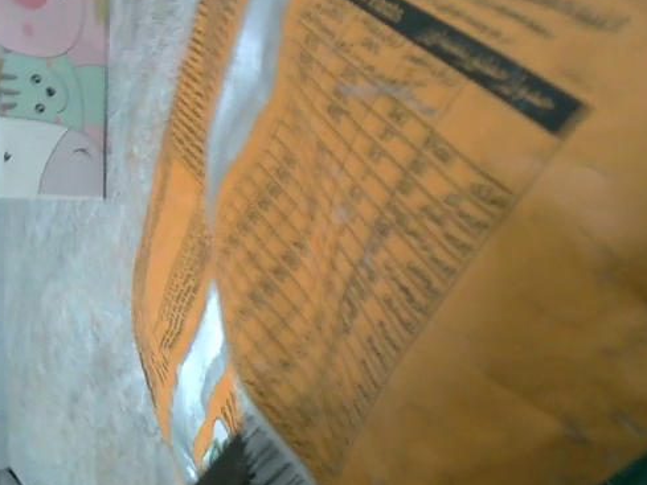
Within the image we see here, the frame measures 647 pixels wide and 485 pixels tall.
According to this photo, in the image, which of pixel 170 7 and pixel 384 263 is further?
pixel 170 7

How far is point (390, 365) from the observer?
64 millimetres

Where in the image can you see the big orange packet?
(428, 205)

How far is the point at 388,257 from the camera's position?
0.064m

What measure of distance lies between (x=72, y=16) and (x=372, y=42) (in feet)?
0.762

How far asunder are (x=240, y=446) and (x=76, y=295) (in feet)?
0.862

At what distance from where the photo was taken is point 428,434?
61 millimetres

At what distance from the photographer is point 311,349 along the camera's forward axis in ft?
0.245

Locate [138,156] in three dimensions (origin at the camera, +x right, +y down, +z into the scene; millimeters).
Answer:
(-83, -38, 233)

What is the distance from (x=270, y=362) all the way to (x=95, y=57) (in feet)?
0.757

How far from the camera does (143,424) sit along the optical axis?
23.3cm

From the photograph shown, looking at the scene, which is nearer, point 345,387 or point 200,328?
point 345,387

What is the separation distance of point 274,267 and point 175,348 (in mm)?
62

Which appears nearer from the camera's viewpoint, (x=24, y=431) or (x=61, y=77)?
(x=61, y=77)

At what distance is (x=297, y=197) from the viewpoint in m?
0.079

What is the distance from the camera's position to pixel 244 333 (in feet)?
0.279

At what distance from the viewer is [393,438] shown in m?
0.064

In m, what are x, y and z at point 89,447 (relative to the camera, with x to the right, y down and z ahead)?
(-0.136, 0.119, 0.296)
